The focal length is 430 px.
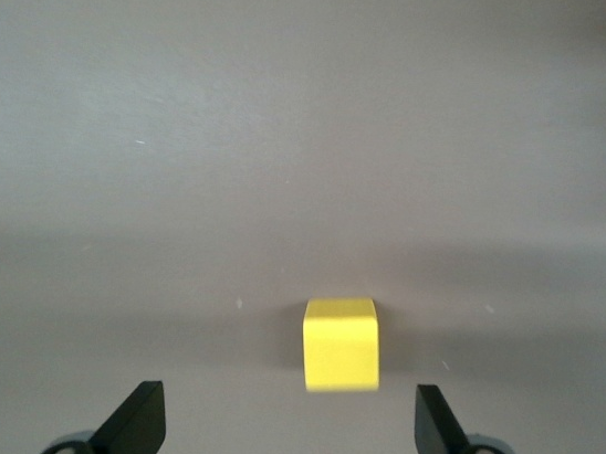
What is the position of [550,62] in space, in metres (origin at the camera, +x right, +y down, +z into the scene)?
(0.172, -0.115, 0.291)

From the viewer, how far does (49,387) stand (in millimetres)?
368

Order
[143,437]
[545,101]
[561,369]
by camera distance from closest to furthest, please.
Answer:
1. [143,437]
2. [545,101]
3. [561,369]

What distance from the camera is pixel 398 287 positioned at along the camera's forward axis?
323mm

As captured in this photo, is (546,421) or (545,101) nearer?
(545,101)

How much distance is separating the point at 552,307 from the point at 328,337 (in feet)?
0.574

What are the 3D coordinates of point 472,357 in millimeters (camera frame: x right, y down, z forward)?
(132, 101, 323)

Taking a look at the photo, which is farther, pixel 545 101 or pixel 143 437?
pixel 545 101

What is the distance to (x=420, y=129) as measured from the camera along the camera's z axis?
30.7 centimetres

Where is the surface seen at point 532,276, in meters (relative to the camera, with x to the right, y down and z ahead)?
(0.172, 0.037, 0.310)

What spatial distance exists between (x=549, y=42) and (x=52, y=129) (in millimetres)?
370

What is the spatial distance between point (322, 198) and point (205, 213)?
0.091 meters

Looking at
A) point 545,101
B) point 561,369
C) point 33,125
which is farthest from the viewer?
point 33,125

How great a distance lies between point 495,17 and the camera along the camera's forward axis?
29.2 centimetres

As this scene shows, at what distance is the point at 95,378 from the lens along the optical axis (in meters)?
0.362

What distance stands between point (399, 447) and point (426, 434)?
0.244m

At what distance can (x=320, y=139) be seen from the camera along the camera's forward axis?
316 mm

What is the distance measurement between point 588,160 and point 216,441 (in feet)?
1.195

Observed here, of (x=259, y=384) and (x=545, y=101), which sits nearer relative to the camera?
(x=545, y=101)

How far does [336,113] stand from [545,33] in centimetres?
15.4

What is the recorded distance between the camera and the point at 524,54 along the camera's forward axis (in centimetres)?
29.2

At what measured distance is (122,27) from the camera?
1.058ft

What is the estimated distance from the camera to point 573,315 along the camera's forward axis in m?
0.310
